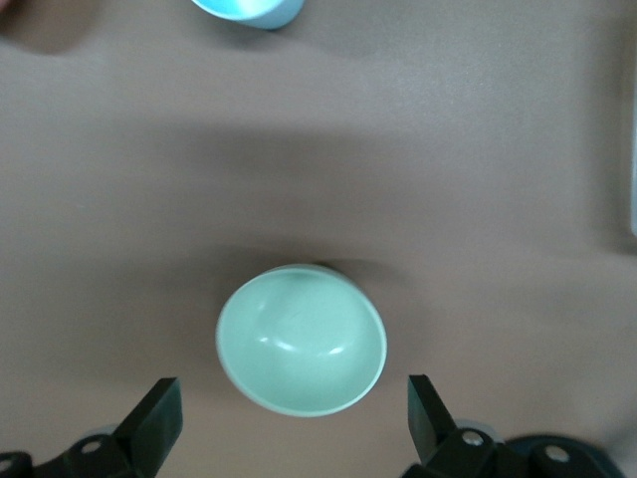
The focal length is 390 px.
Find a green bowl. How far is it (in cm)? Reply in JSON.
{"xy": [302, 339], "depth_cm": 35.6}
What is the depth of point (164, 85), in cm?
30.3
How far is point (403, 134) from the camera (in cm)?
29.8
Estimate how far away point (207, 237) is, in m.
0.34
